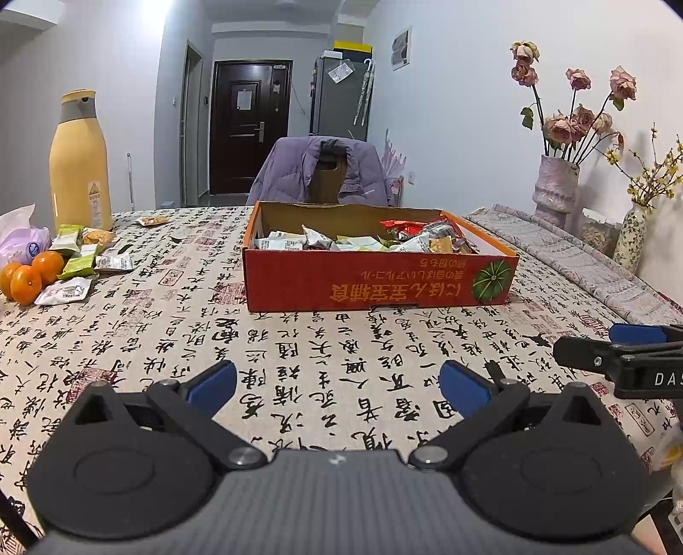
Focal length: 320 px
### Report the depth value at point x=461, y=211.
~147.1 cm

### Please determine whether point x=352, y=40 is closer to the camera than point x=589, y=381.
nope

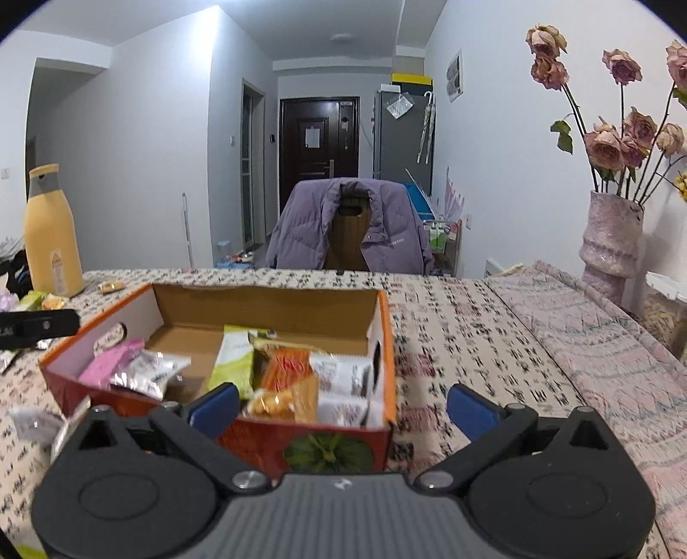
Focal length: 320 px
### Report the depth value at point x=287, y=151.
~427.4 cm

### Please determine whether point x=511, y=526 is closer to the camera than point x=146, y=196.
yep

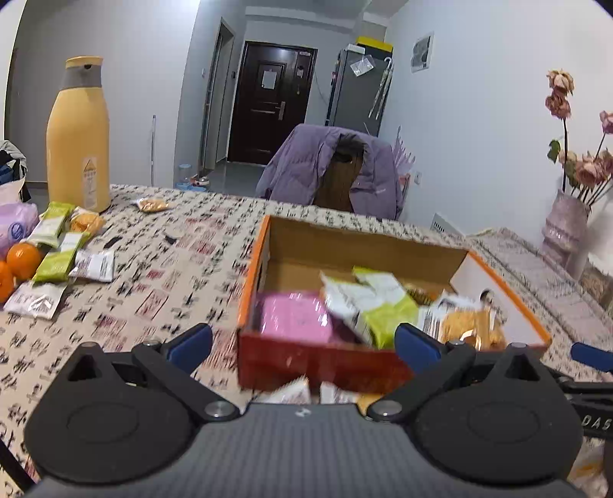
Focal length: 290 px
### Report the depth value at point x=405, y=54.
~210.2 cm

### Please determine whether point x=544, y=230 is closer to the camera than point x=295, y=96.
yep

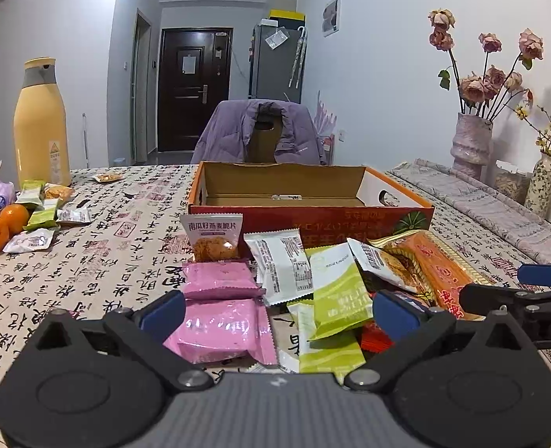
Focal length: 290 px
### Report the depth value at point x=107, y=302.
~25.1 cm

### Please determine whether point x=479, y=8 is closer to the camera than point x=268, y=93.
yep

